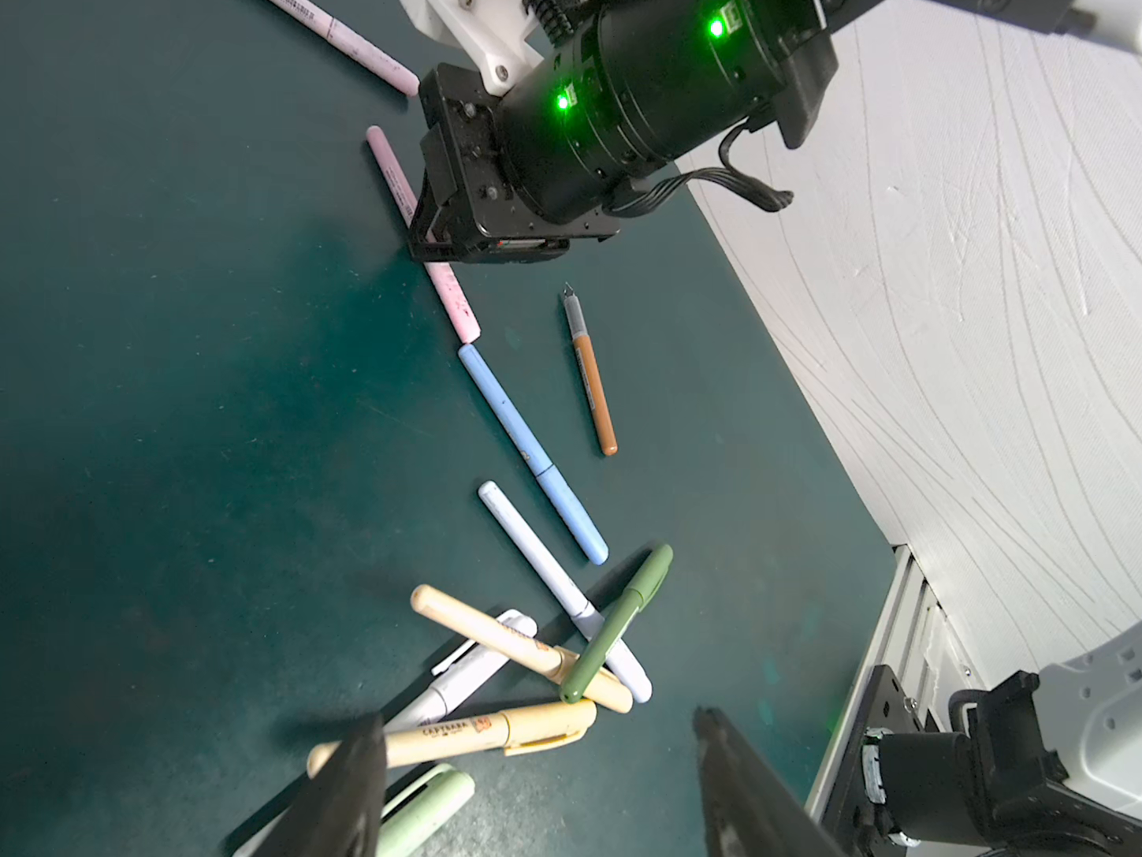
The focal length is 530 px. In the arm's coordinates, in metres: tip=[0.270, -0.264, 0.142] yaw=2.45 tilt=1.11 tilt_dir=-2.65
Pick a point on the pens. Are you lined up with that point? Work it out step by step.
Pens: at (529, 644)
Where the gripper would land if lowered vertically: (301, 762)
Offset right in the image ≈ 0.082 m
Offset up in the image ≈ 0.042 m
Image right, in the arm's axes = (cos(yaw), sin(yaw)) = (cos(2.45), sin(2.45)) = (-0.770, 0.638)
Image up, in the arm's axes = (-sin(yaw), cos(yaw)) = (-0.638, -0.770)
Move = offset right × image right + offset up × image up = 0.082 × (-0.770, 0.638) + 0.042 × (-0.638, -0.770) = (-0.090, 0.020) m
Goal = tip + move = (0.270, -0.264) + (-0.090, 0.020) = (0.180, -0.244) m
Distance to move = √((-0.090)² + 0.020²) = 0.092 m
Lined up (within 0.02 m)? 0.092 ≥ 0.02, so no
